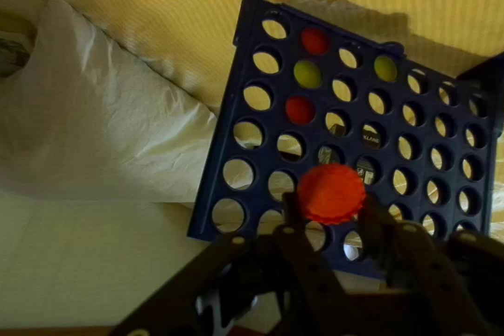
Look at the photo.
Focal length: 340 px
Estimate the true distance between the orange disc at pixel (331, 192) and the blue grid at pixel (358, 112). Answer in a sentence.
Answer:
In the real scene, the orange disc and the blue grid are separated by 12.6 cm, point to point.
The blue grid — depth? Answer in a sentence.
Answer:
From the viewpoint of this photo, the blue grid is 26.5 cm away.
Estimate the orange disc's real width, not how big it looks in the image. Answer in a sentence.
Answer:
Measured across, the orange disc comes to 3.2 cm.
